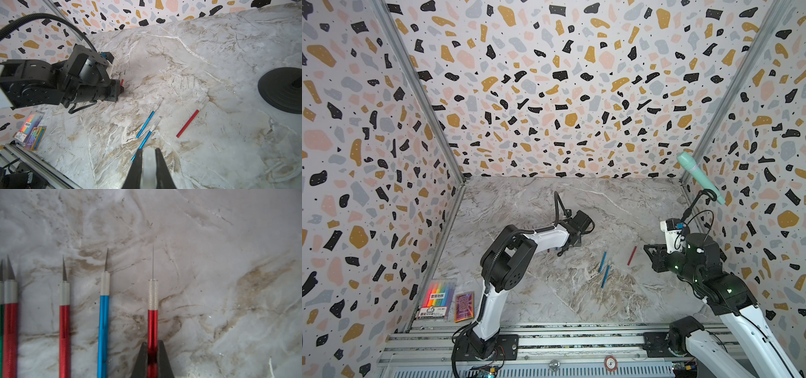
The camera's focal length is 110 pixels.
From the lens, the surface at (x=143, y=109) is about 36.9 centimetres away.
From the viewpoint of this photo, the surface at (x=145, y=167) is 6.8 centimetres away.
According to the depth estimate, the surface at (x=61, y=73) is 22.3 centimetres from the camera.
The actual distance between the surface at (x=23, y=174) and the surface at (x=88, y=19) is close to 77.3 centimetres.
